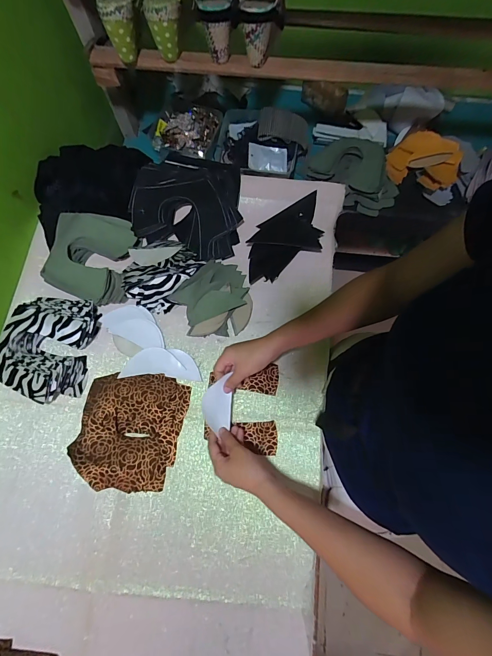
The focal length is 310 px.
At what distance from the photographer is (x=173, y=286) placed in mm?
583

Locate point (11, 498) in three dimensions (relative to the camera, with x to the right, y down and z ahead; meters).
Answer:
(-0.379, 0.275, 0.505)

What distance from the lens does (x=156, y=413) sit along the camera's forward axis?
531 mm

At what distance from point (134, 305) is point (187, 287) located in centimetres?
10.7

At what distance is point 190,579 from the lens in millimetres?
476

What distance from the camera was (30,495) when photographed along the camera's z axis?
1.659ft

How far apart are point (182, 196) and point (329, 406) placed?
48.5cm

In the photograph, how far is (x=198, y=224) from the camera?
636mm

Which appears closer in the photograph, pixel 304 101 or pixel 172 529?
pixel 172 529

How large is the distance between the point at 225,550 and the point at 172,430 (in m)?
0.200

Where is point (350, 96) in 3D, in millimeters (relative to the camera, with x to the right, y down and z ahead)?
(296, -655, 885)

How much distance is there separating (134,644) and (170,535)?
0.473 ft

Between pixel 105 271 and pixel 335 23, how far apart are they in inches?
28.35

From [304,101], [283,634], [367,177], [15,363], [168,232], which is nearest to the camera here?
[283,634]

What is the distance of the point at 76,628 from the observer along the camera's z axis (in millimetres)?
455

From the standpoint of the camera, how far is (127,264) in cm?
61.6

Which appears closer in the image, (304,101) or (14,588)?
(14,588)

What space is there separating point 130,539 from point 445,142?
3.565 feet

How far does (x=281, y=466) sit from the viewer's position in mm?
517

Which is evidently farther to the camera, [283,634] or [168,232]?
[168,232]

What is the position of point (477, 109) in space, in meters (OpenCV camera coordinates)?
(0.675, -0.636, 0.911)

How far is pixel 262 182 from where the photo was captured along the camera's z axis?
666mm

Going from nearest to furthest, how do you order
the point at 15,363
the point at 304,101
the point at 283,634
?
1. the point at 283,634
2. the point at 15,363
3. the point at 304,101
